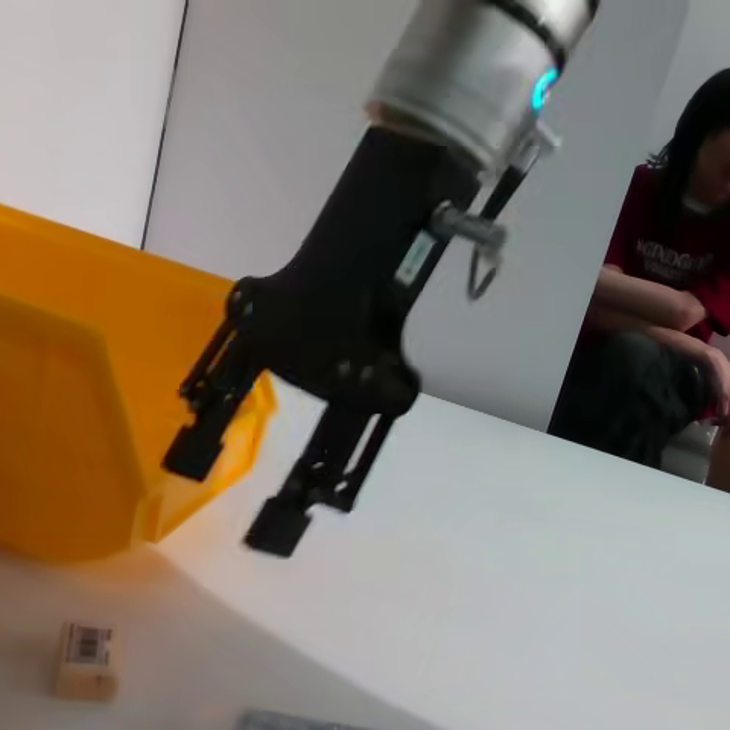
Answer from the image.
- If the arm picks up the eraser at [88, 662] and sets it down on the seated person at [689, 291], is its sideways motion in the image rightward? Answer in JSON.
- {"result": "yes"}
- If the seated person at [689, 291] were shoved straight toward the eraser at [88, 662], which way would it slide in the camera's view, right or left? Answer in JSON.
- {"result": "left"}
- Adding atmospheric haze in post, where far objects fade toward gray, which of the seated person at [689, 291] or the eraser at [88, 662] would keep more of its original color? Answer in JSON.
- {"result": "the eraser"}
- If the seated person at [689, 291] and the eraser at [88, 662] swapped places, would the seated person at [689, 291] end up farther from the camera than it is now? Answer in JSON.
- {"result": "no"}
- If the photo is cropped starting at the lower edge, would the eraser at [88, 662] be removed before the seated person at [689, 291]? Answer in JSON.
- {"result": "yes"}
